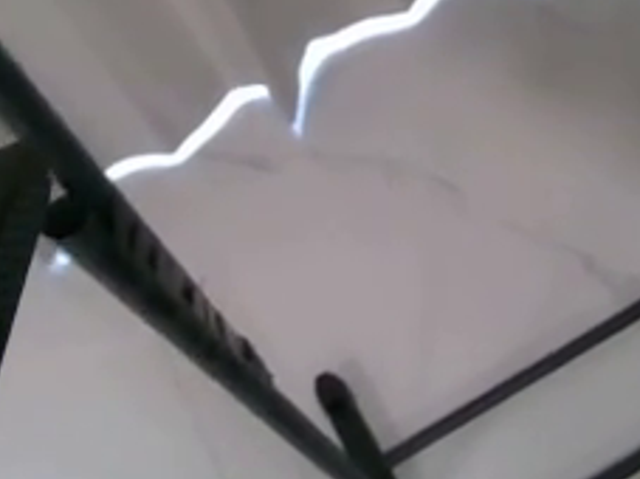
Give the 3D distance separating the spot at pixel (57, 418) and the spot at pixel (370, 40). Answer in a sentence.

The segment joining the spot at pixel (57, 418) and the spot at pixel (370, 40) has a length of 69.5 centimetres.

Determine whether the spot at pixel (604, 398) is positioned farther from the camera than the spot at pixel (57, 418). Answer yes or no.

no

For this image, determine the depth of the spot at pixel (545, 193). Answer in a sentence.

The distance from the camera to the spot at pixel (545, 193) is 118.3 centimetres.

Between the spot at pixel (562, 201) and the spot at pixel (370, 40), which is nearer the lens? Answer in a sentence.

Measured from the camera, the closer of the spot at pixel (370, 40) and the spot at pixel (562, 201) is the spot at pixel (562, 201).

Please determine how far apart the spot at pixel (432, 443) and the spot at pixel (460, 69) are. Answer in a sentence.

The spot at pixel (432, 443) and the spot at pixel (460, 69) are 53.5 centimetres apart.

